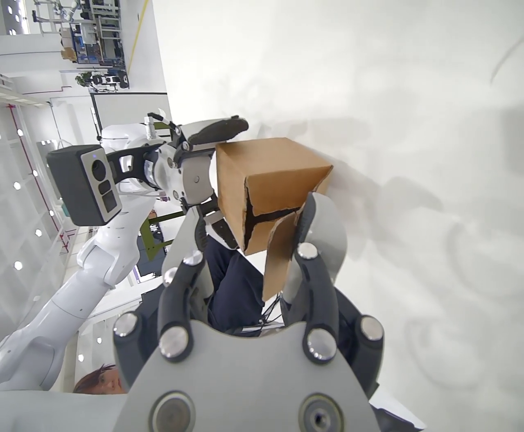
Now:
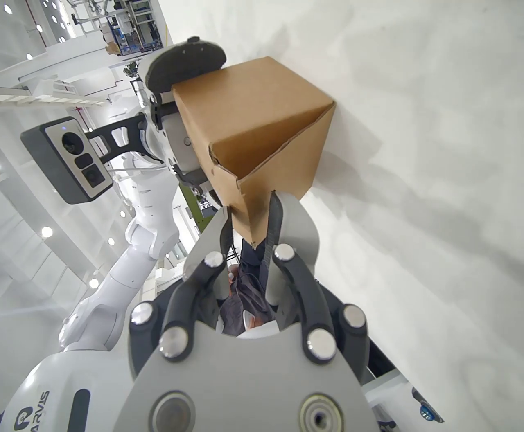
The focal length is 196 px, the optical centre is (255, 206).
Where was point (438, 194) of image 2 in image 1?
[389, 229]
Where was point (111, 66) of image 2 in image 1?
[62, 70]
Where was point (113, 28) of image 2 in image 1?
[74, 35]
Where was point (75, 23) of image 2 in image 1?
[34, 20]
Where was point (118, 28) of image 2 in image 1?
[79, 36]
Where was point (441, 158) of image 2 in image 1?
[390, 211]
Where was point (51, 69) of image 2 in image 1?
out of view
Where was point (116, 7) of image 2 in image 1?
[83, 16]
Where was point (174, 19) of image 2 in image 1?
[176, 62]
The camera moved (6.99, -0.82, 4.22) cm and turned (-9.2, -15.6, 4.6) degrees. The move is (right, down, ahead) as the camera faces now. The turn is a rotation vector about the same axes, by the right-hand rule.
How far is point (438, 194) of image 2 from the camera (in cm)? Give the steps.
In image 1: (389, 229)
Lens distortion: too large to triangulate
Depth by eye ≈ 7.6 cm
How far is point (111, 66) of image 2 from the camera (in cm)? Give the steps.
In image 1: (62, 70)
Lens distortion: too large to triangulate
Depth by eye ≈ 465.1 cm
